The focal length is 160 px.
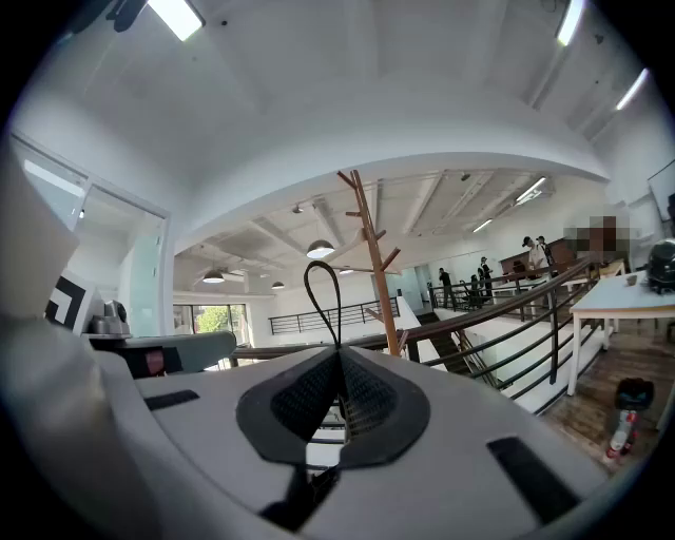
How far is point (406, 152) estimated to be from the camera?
1.024 metres

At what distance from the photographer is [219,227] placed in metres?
1.405

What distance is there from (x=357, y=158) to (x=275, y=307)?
23.088 feet

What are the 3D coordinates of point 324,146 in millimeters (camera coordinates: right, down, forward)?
(-130, -1064, 1172)

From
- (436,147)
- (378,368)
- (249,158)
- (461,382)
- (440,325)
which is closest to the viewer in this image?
(461,382)

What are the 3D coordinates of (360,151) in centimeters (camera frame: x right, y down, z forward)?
(16.7, -94.4, 109.9)

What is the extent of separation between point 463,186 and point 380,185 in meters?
2.210

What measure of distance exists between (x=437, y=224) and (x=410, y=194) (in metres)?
2.067

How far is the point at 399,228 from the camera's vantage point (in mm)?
5468

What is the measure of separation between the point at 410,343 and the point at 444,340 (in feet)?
18.213

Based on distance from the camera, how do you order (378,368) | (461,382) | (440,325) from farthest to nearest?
(440,325) > (378,368) > (461,382)

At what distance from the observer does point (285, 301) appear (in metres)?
6.859

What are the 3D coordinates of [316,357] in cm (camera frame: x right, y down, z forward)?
(-1.4, 5.4, 9.1)

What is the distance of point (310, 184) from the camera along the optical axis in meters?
1.190

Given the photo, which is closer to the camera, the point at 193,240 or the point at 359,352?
the point at 359,352

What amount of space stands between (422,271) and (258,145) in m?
6.922

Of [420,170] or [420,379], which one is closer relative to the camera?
[420,379]

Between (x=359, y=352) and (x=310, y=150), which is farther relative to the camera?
(x=310, y=150)

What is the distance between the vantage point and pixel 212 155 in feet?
4.532

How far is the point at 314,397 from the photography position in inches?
2.97

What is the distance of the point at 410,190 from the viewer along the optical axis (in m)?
3.585

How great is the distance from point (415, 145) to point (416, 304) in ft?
20.971

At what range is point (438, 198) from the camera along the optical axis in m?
3.734
